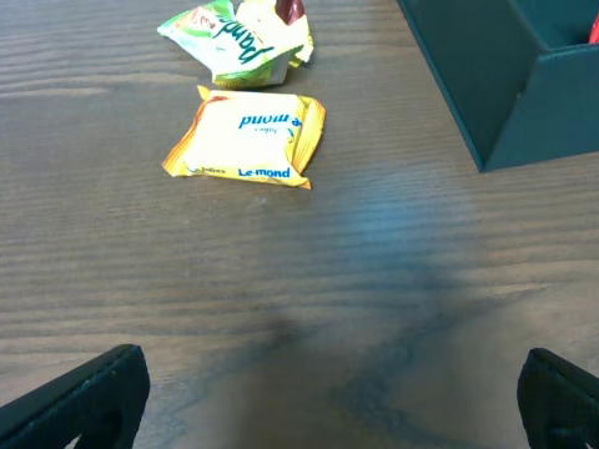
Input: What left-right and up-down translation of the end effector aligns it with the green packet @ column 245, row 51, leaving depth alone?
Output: Left: 49mm; up: 59mm
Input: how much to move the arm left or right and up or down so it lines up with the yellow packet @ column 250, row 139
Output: Left: 42mm; up: 18mm
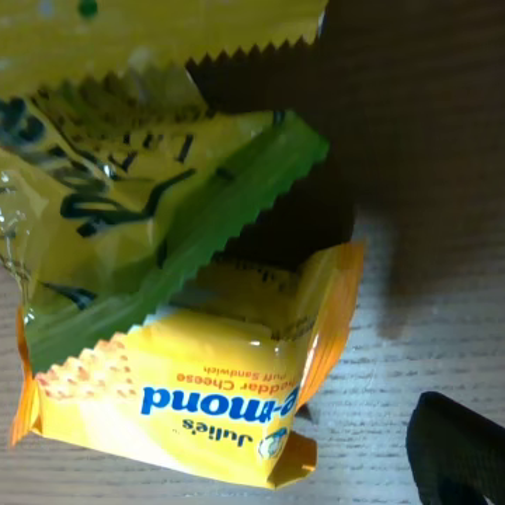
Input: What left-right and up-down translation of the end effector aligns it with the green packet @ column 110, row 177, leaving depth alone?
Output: Left: 9mm; up: 55mm
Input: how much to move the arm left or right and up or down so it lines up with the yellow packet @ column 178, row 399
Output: Left: 1mm; up: 6mm
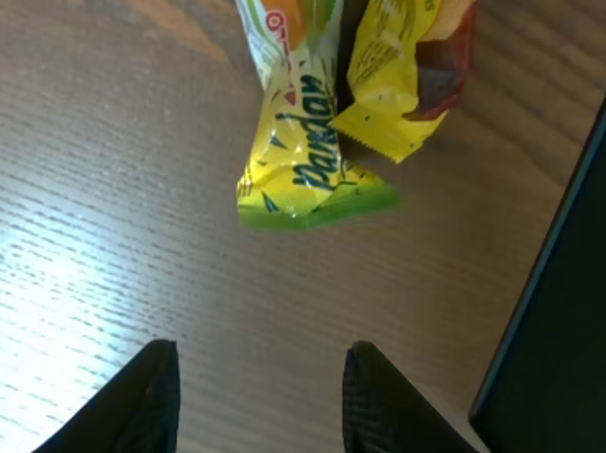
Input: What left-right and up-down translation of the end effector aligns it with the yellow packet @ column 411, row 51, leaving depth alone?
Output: Right: 54mm; up: 31mm
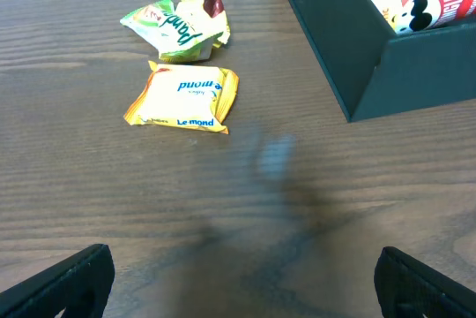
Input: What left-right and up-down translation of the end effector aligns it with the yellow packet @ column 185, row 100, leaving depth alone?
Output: Left: 42mm; up: 17mm
